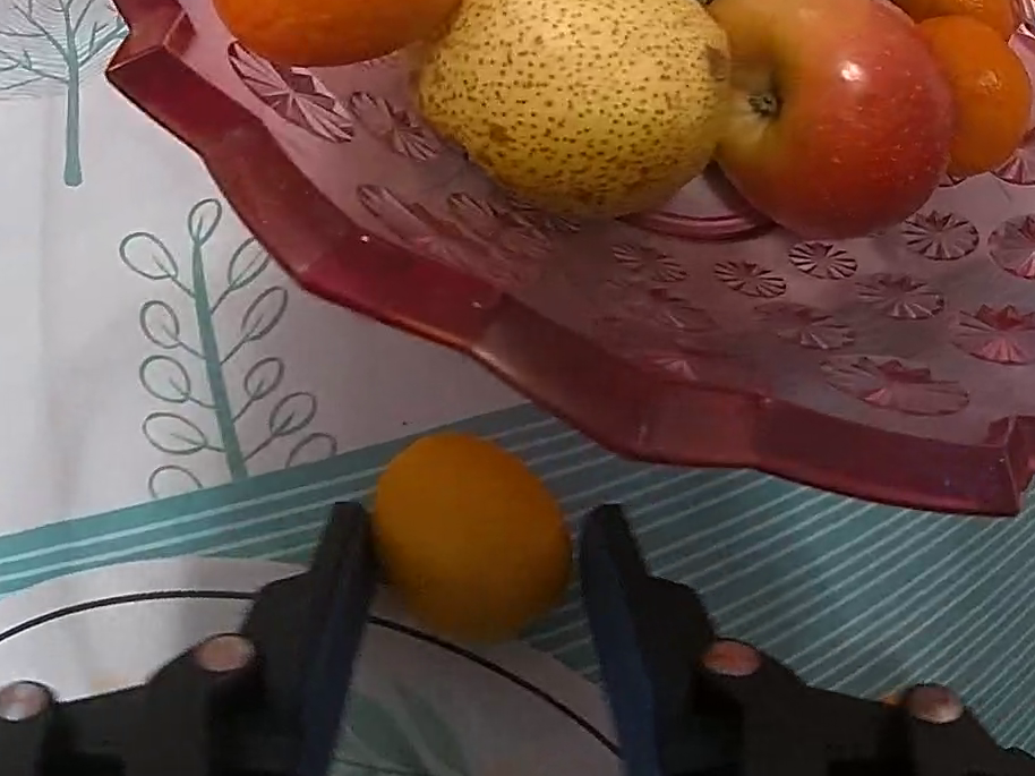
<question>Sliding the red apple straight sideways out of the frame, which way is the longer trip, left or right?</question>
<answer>left</answer>
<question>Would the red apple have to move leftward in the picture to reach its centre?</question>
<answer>yes</answer>
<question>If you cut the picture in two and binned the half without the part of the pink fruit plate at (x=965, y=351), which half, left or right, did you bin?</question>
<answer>left</answer>
